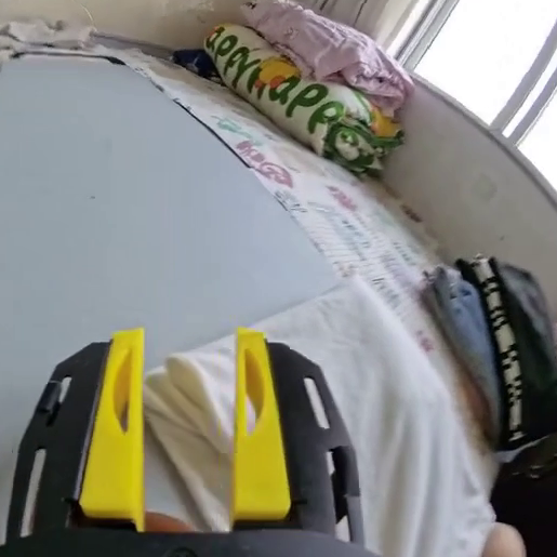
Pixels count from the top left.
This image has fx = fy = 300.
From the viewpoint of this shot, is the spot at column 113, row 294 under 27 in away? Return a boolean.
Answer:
True
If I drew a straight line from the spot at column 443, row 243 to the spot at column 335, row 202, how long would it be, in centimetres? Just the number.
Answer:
124.2
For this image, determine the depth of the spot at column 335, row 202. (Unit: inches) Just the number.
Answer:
45.5
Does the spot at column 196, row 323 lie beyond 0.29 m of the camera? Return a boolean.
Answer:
True
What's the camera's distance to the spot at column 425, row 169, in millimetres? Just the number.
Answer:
2006
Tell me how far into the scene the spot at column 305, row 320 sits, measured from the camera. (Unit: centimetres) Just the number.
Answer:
44.2
